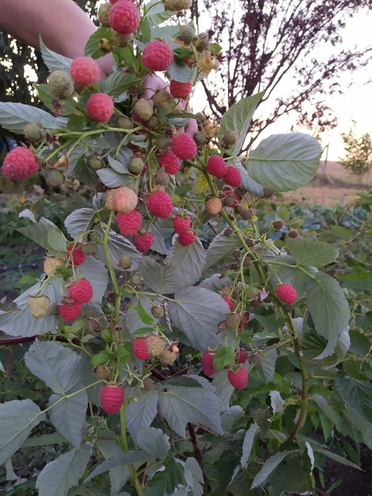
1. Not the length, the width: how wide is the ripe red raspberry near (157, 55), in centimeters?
2.0 cm
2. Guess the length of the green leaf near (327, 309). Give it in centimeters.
6.9 cm
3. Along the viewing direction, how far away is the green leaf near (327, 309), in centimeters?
42.8 cm
